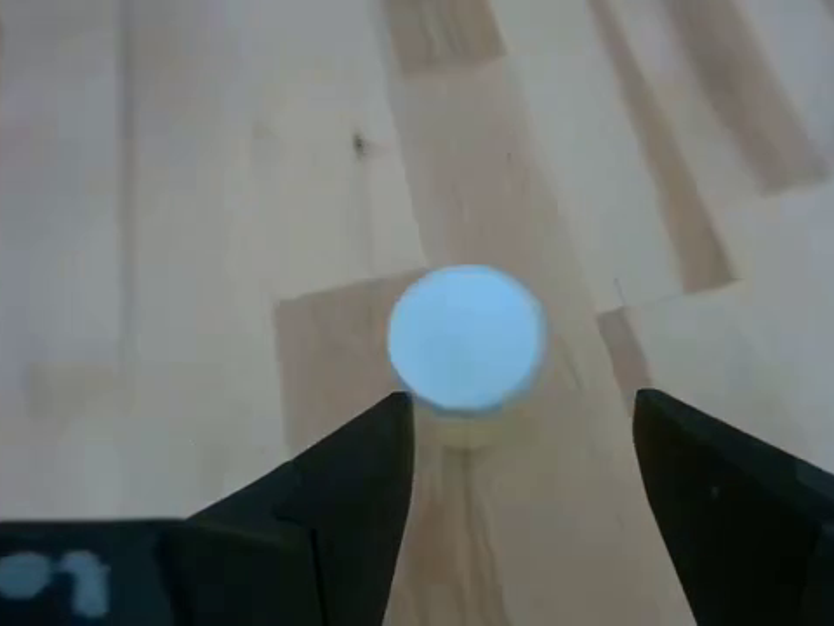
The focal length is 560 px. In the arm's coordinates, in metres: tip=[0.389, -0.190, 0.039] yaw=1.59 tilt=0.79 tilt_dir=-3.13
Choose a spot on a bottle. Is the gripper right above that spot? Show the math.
Bottle: at (466, 339)
Spot straight below the gripper: (530, 417)
Error right in the picture ~ -0.012 m
Error up in the picture ~ 0.008 m
Picture right, in the arm's axes = (cos(yaw), sin(yaw)) = (cos(1.59), sin(1.59)) = (-0.019, 1.000)
Picture up, in the arm's axes = (-sin(yaw), cos(yaw)) = (-1.000, -0.019)
Move = error right * picture right + error up * picture up = -0.012 * (-0.019, 1.000) + 0.008 * (-1.000, -0.019) = (-0.008, -0.012) m
Goal = tip + move = (0.389, -0.190) + (-0.008, -0.012) = (0.381, -0.202) m
Distance to move = sqrt((-0.008)**2 + (-0.012)**2) = 0.014 m
Lined up (within 0.02 m)? 0.014 < 0.02, so yes
